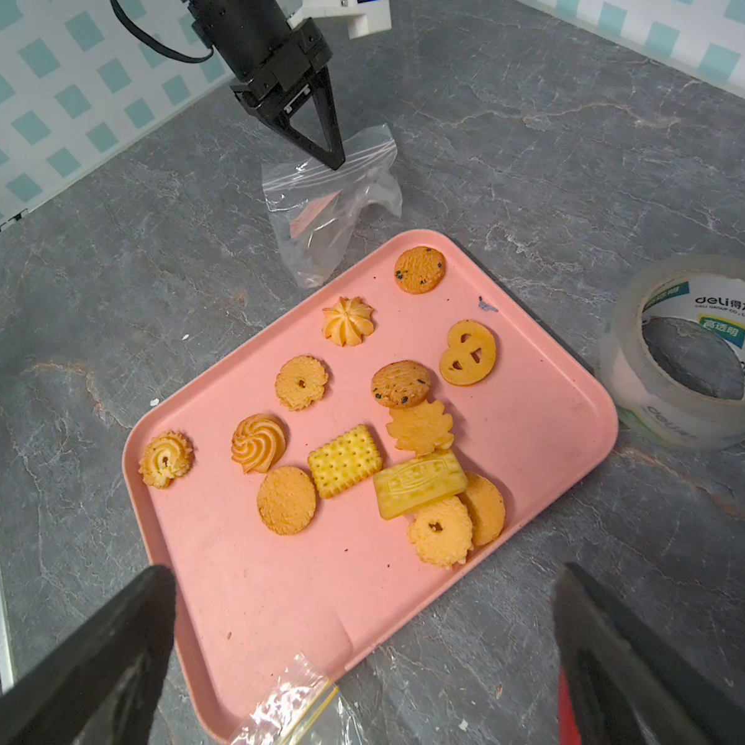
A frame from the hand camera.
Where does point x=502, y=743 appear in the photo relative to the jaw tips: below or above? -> below
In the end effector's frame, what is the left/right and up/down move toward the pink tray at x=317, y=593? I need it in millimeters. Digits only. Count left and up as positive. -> [31, -151]
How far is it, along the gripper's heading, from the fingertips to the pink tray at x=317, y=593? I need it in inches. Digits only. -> 4.4
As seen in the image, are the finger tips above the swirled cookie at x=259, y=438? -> nope
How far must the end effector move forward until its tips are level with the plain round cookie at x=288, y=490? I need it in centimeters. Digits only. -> 15.7
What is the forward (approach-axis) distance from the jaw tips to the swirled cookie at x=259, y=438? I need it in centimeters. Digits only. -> 18.4
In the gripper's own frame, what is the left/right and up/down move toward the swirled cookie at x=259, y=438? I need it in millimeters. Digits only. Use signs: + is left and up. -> [78, -94]
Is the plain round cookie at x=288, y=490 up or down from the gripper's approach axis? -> down
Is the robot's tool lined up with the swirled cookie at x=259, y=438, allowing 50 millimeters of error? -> nope
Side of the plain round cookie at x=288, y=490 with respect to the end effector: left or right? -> left
